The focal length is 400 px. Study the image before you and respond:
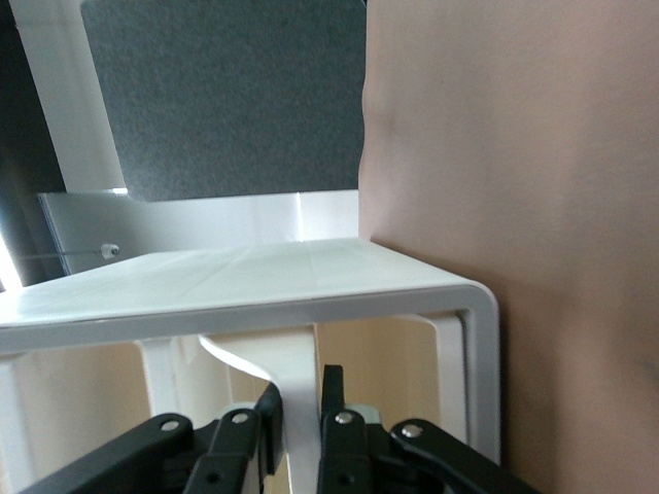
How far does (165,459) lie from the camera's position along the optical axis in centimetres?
10.1

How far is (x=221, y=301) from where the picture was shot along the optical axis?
178mm

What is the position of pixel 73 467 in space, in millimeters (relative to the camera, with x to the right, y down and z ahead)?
(-62, 51, 94)

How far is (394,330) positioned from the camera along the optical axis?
237 mm

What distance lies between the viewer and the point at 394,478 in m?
0.108

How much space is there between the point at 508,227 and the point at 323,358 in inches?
5.40

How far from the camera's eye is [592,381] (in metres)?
0.129

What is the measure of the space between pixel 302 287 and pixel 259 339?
1.35 inches

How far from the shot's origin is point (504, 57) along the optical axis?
17.0cm

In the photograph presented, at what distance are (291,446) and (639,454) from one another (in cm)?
10.5

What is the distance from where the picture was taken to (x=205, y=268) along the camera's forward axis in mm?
308

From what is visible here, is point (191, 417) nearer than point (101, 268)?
Yes

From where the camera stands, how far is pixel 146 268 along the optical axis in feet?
1.127

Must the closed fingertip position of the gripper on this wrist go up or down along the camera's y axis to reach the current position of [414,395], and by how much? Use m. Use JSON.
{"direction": "down", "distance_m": 0.021}

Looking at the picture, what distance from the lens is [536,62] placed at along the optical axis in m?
0.148

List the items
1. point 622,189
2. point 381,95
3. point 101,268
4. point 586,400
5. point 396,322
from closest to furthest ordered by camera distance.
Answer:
point 622,189
point 586,400
point 396,322
point 101,268
point 381,95

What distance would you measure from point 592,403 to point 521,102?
0.115 metres

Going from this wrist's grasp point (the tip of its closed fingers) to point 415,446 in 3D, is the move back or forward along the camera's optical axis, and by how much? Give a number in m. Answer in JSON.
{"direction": "back", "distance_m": 0.060}

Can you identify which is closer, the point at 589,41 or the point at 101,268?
the point at 589,41

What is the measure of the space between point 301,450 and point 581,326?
10.4 cm

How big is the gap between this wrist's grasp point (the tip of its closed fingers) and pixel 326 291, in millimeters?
47

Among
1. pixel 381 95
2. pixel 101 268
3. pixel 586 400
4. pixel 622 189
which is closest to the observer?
pixel 622 189

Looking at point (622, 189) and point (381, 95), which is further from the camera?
point (381, 95)

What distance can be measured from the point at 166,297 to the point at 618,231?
185 millimetres

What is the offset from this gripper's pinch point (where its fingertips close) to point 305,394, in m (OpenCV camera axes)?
(0.001, -0.013, -0.027)

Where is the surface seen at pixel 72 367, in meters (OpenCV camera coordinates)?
(-0.136, 0.061, 0.207)

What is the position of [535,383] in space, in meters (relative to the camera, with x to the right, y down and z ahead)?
(0.083, 0.054, 0.162)
